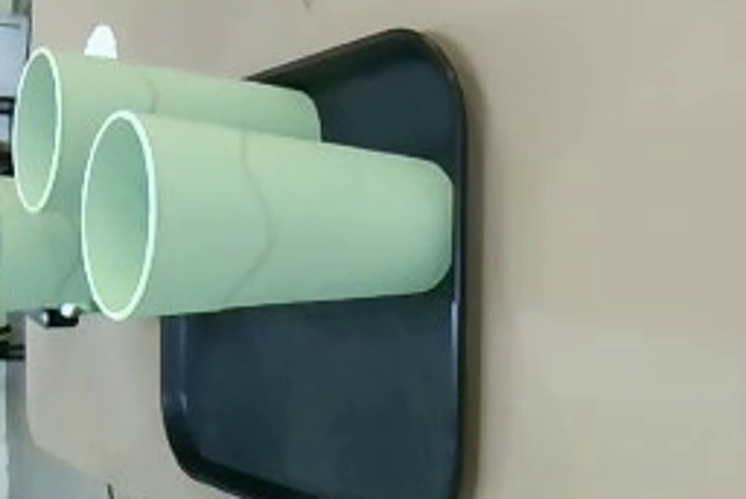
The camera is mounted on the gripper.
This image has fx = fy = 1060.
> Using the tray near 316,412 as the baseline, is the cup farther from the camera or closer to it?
closer
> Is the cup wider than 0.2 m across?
no
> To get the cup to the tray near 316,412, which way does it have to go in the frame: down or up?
down
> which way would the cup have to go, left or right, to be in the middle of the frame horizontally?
right
